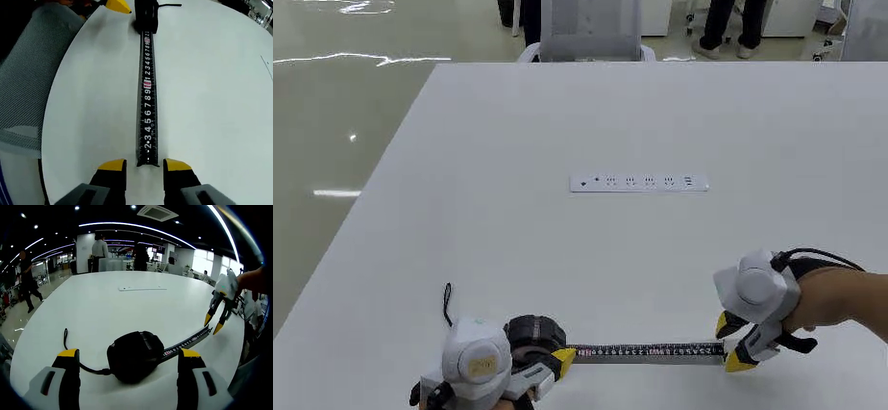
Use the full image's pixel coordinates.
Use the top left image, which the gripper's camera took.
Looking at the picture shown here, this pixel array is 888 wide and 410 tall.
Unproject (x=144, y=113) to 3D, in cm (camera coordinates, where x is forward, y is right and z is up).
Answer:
(13.4, 1.0, -1.3)

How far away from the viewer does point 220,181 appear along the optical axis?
9.4 centimetres

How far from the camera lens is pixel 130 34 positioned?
0.21 m

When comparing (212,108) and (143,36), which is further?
(143,36)

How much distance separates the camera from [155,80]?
0.503ft

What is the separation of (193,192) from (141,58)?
0.18 meters

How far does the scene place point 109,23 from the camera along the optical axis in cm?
24.8

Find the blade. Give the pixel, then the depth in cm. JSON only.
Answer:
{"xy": [148, 104], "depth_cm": 13.9}

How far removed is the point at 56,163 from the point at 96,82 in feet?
0.53

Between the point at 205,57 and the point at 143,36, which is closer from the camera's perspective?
the point at 205,57

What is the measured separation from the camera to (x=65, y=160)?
13.8 cm

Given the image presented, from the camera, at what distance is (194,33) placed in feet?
0.63

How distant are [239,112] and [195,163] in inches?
4.42

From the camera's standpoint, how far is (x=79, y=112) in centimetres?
16.2

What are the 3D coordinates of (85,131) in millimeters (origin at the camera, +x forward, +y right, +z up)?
(150, -77, -42)

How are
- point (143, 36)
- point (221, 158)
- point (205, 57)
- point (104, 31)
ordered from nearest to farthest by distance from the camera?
point (221, 158), point (205, 57), point (143, 36), point (104, 31)

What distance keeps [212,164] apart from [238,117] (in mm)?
87

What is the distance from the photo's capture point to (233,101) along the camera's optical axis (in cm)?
13.0
